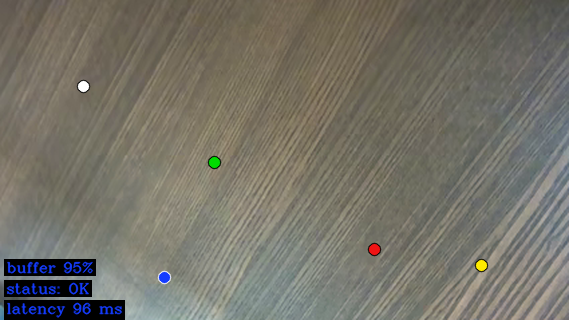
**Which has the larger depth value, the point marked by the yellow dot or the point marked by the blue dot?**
The point marked by the blue dot.

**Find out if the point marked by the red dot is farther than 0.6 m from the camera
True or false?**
False.

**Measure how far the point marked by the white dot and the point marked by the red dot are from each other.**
Approx. 0.25 m.

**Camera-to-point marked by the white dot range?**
Approx. 0.34 m.

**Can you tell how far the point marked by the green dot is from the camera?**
Approx. 0.30 m.

